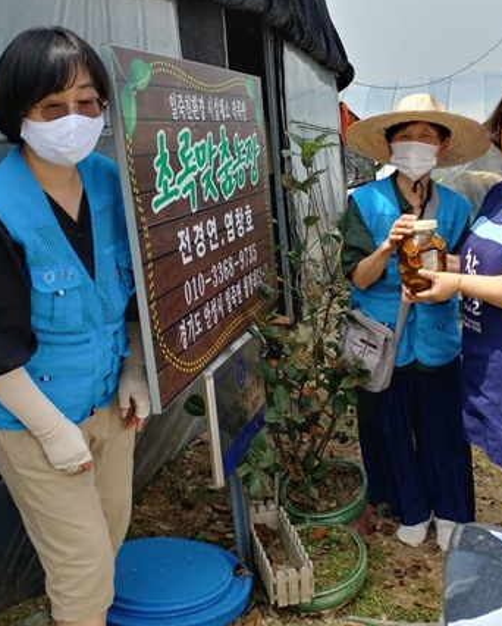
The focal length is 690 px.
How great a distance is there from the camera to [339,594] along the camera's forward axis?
2594 mm

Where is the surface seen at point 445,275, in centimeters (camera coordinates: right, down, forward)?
(68, -13, 240)

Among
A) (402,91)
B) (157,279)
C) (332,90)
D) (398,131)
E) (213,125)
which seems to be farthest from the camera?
(402,91)

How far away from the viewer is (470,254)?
2.49m

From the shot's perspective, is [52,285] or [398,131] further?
[398,131]

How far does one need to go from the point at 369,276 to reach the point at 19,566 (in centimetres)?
172

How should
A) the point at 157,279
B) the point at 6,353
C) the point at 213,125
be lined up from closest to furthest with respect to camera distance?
the point at 6,353
the point at 157,279
the point at 213,125

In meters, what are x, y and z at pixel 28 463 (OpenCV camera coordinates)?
(-0.56, 0.38, 1.76)

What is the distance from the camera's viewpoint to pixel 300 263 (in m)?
3.01

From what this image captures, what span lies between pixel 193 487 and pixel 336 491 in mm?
768

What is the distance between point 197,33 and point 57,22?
180 centimetres

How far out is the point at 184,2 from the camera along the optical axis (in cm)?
417

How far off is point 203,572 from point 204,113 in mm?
1584

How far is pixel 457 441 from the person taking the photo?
298 centimetres

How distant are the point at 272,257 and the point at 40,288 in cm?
136

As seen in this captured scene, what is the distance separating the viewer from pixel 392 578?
286 cm

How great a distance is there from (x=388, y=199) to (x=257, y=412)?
0.99 metres

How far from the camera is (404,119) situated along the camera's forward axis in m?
2.66

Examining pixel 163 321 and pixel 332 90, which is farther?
pixel 332 90

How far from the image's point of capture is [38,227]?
1.66 m

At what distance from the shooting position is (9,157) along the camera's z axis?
5.57 feet

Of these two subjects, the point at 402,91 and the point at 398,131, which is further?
the point at 402,91

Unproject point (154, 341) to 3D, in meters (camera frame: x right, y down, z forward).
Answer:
(-0.25, 0.07, 1.83)
